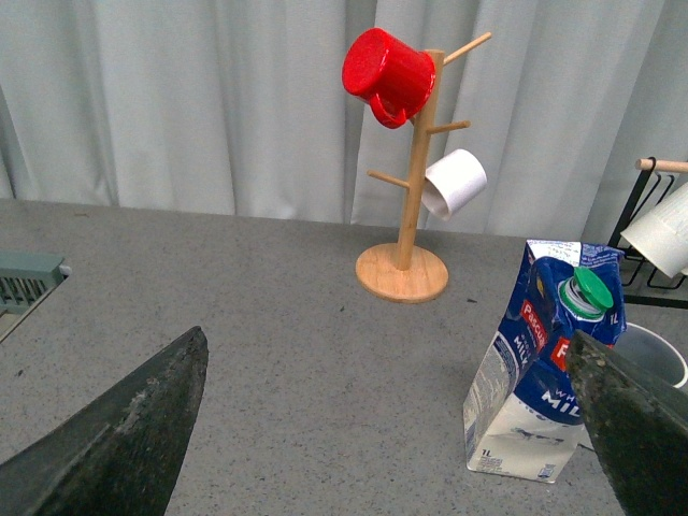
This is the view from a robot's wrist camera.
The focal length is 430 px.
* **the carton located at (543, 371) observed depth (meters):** 0.281
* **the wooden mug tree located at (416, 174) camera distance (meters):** 0.513
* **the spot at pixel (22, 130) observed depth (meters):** 0.661
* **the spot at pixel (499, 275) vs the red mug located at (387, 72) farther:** spot at pixel (499, 275)
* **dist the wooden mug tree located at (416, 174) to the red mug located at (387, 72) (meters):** 0.142
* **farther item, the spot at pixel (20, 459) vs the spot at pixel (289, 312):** spot at pixel (289, 312)
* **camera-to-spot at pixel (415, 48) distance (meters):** 0.567
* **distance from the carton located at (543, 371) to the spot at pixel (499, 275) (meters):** 0.360
